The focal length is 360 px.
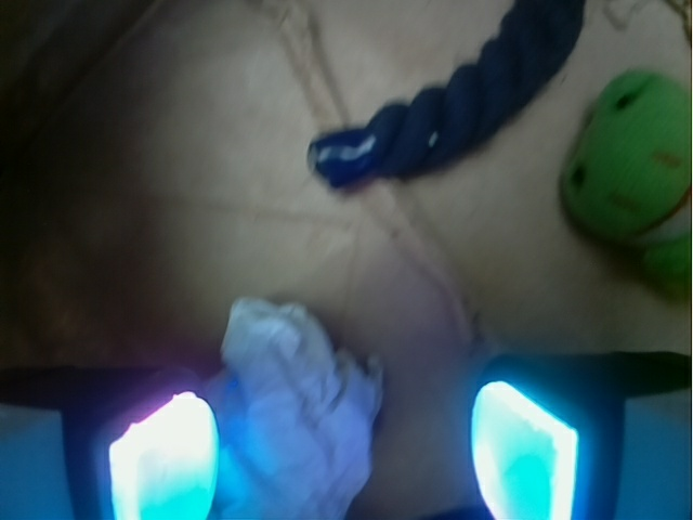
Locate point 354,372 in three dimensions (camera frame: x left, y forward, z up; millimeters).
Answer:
(-6, 83, -25)

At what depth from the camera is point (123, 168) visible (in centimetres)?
10.5

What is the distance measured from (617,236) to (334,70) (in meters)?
0.081

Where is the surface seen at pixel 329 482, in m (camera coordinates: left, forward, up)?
(0.000, 0.067, -0.042)

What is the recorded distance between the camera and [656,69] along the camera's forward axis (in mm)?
81

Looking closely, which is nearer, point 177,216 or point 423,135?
point 423,135

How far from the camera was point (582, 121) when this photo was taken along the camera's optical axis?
8.6cm

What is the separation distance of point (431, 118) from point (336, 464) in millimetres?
75

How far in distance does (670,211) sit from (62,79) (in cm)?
15.8

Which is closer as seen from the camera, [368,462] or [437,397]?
[368,462]

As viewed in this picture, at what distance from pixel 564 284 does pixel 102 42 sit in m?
0.144

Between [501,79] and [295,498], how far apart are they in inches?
3.85

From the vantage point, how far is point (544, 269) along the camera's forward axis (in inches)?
3.54

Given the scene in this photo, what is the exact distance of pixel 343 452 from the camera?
0.068 metres

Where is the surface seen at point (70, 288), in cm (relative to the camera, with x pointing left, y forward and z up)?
(8.4, 11.1, -0.8)

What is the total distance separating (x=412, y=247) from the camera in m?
0.094

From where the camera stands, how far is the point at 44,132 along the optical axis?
0.343 ft

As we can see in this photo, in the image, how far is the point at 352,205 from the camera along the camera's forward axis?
3.79 inches

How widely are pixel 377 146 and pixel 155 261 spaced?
0.073m

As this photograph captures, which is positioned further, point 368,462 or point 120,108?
point 120,108

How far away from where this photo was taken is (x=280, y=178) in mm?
99
